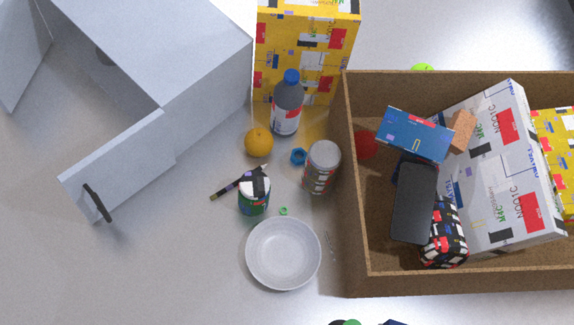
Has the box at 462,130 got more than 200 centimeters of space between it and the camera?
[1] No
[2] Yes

[1] No

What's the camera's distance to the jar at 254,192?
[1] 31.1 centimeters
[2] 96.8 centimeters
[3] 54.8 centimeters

[2] 96.8 centimeters

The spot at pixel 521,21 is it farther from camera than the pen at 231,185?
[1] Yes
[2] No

[1] Yes

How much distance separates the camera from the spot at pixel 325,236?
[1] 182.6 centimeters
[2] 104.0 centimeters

[2] 104.0 centimeters

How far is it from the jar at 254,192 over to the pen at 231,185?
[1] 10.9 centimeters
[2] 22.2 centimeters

[1] 10.9 centimeters

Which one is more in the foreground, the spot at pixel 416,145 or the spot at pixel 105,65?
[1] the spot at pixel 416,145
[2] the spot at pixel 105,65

[1] the spot at pixel 416,145

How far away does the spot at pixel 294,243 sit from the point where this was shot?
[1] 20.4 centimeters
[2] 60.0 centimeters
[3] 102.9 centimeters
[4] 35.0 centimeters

[3] 102.9 centimeters

